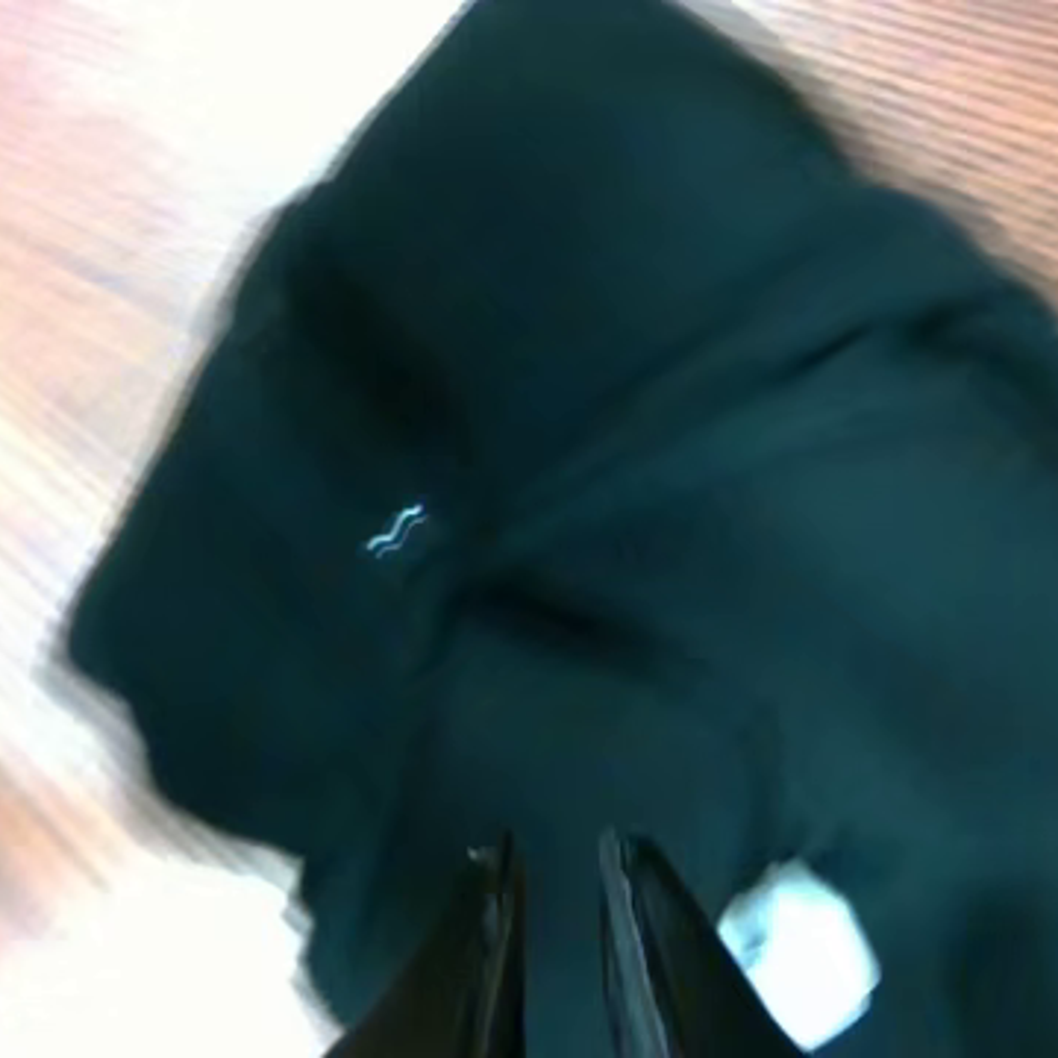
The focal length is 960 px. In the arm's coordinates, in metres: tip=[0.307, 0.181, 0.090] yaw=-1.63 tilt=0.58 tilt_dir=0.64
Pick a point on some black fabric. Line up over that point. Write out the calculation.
Black fabric: pixel (671, 530)
Where the gripper would land: (749, 734)
Offset right in the picture: about -0.013 m
Offset up in the picture: about 0.034 m
Picture right, in the arm's axes = (cos(yaw), sin(yaw)) = (cos(-1.63), sin(-1.63)) = (-0.059, -0.998)
Picture up, in the arm's axes = (-sin(yaw), cos(yaw)) = (0.998, -0.059)
Move = offset right * picture right + offset up * picture up = -0.013 * (-0.059, -0.998) + 0.034 * (0.998, -0.059) = (0.035, 0.011) m
Goal = tip + move = (0.307, 0.181) + (0.035, 0.011) = (0.342, 0.192) m
Distance to move = sqrt(0.035^2 + 0.011^2) = 0.037 m
Lined up before the move (within 0.02 m)? 0.037 >= 0.02, so no
